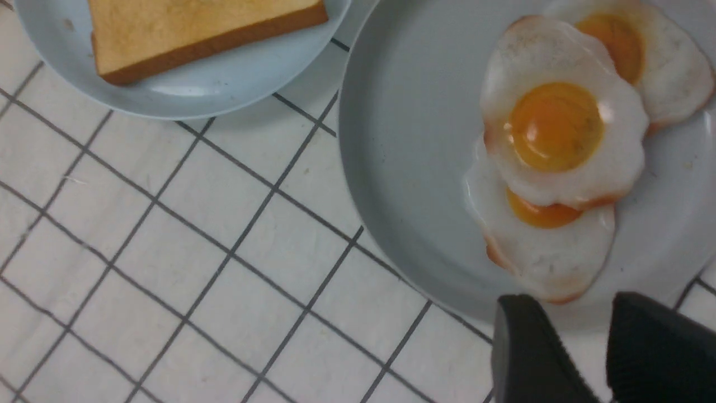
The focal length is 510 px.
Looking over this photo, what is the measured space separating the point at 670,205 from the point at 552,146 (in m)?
0.068

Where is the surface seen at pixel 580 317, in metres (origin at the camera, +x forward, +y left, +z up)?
(0.246, -0.102, -0.051)

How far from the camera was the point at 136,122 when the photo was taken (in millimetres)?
276

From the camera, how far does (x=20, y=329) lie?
10.65 inches

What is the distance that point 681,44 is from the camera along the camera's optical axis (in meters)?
0.247

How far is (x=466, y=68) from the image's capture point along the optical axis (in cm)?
26.1

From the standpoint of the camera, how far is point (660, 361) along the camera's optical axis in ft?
0.286

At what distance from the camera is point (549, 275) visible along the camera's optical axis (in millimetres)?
246

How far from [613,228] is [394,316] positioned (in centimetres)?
11.6

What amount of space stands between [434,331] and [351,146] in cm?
10.2

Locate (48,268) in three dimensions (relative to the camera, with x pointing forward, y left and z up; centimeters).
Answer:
(27.2, 17.1, -3.1)

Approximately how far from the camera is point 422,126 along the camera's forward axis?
261mm

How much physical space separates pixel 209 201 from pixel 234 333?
7.1 centimetres

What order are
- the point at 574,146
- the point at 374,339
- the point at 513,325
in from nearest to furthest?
the point at 513,325 → the point at 574,146 → the point at 374,339

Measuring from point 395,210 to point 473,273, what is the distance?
0.050 m

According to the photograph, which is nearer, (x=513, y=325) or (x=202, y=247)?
(x=513, y=325)

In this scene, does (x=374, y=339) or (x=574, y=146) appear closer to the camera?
(x=574, y=146)

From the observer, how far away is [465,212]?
0.254m

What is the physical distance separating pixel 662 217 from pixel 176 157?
0.248m

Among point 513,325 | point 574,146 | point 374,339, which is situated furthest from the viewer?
point 374,339

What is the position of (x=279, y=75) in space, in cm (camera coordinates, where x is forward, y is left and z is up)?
(26.4, 4.6, 7.0)

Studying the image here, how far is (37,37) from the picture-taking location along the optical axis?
266 mm

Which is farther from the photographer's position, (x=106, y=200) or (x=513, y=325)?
(x=106, y=200)
